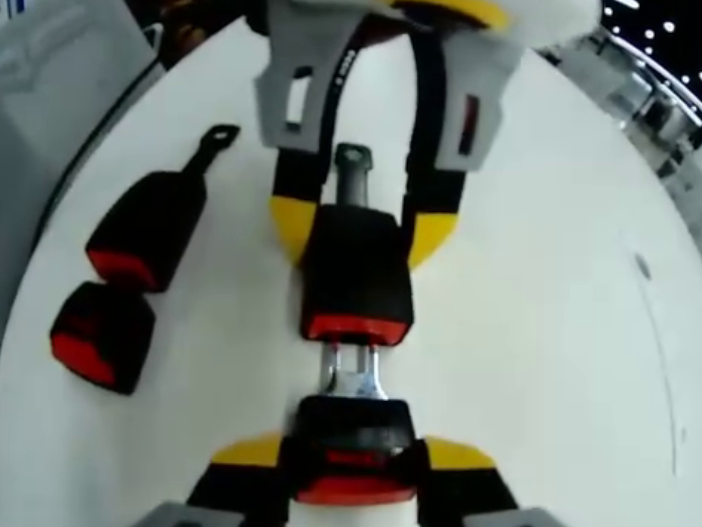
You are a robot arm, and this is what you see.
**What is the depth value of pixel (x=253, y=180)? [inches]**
Approx. 8.0 inches

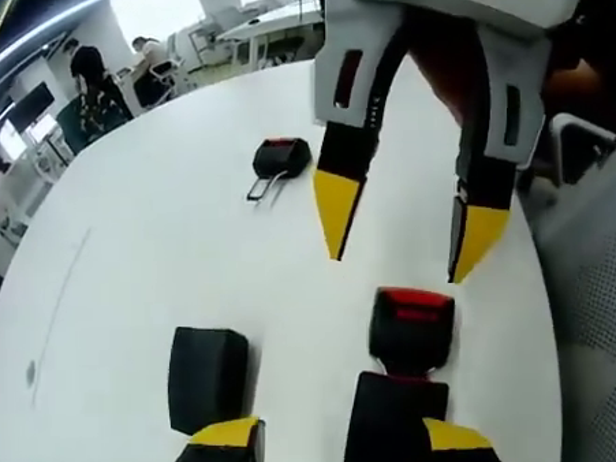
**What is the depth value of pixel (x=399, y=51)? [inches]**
Approx. 4.2 inches

